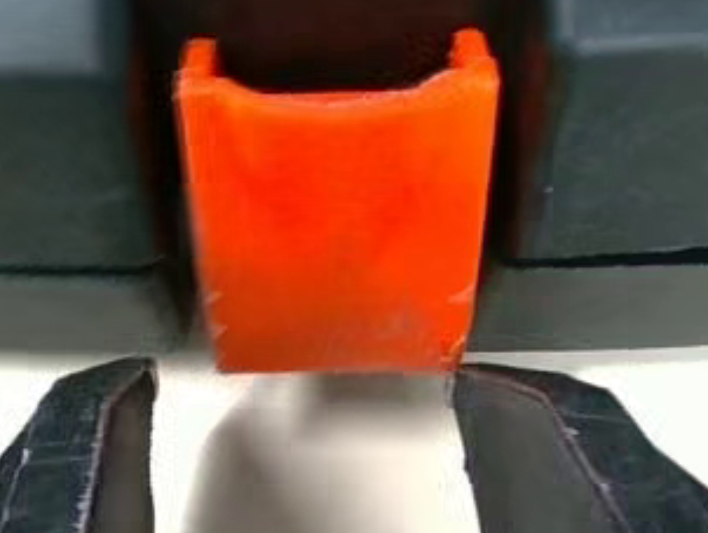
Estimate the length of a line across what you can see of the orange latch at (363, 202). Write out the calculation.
Actual size ≈ 2.6 cm
Edge pixels: (190, 210), (486, 198)
Size in the image = √((486 − 190)² + (210 − 198)²) = 296 px
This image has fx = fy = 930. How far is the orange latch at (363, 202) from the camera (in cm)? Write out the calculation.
Depth = focal length × actual size / size in the image = 930 × 2.6 / 296 = 8.2 cm
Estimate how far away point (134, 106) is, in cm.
7.8
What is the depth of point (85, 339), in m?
0.117
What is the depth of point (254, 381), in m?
0.128
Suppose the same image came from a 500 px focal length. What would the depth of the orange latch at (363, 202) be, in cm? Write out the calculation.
Depth = focal length × actual size / size in the image = 500 × 2.6 / 296 = 4.4 cm
